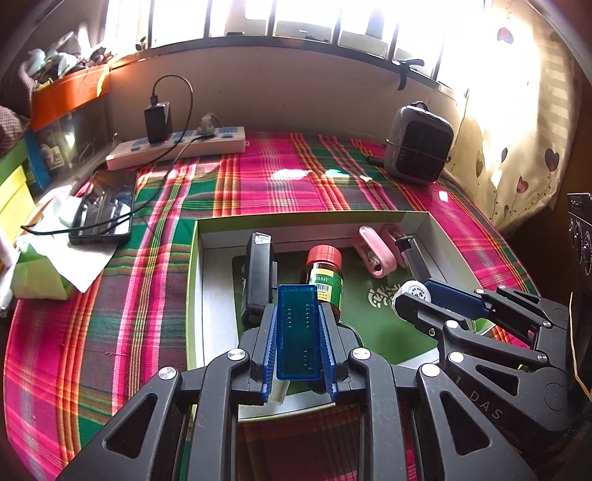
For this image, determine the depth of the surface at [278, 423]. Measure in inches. Roughly 4.3 inches.
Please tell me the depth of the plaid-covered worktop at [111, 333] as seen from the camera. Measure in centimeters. The plaid-covered worktop at [111, 333] sits about 12.6 centimeters away.
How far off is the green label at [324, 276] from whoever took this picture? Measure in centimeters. The camera is 15.2 centimeters from the green label at [324, 276].
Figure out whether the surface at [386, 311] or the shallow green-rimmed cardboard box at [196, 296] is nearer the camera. The shallow green-rimmed cardboard box at [196, 296] is in front.
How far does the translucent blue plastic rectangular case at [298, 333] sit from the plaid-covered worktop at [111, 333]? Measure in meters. 0.146 meters or so.
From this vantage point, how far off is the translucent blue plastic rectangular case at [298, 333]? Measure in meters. Close to 0.114 meters.
